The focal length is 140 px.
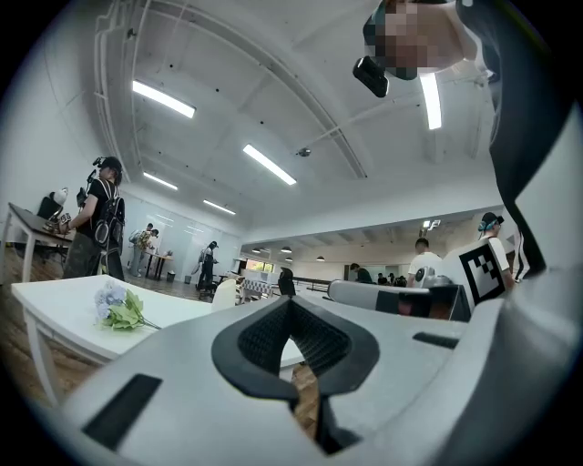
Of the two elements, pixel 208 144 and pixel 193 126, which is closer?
pixel 193 126

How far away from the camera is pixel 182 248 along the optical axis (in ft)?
14.49

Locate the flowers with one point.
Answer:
(118, 308)

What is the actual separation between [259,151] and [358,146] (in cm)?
195.9

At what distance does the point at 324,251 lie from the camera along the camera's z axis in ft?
20.64

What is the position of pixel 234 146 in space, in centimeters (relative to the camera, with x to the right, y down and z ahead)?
(-141.2, -214.7, 304.8)

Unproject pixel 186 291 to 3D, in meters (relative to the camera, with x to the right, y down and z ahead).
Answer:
(-2.920, 1.709, 3.155)

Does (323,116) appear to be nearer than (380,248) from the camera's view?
Yes

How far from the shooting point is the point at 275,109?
2074mm

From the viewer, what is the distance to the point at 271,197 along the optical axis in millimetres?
5152

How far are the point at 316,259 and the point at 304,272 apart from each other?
2.631 feet

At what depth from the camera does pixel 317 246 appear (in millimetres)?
6350

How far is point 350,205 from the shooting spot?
3.22 meters

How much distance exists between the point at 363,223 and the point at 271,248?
13.913 ft

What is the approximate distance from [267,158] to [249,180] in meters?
2.32

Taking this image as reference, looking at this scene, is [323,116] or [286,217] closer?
[323,116]

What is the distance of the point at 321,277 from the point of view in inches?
227.73

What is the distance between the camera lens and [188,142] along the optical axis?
9.356ft
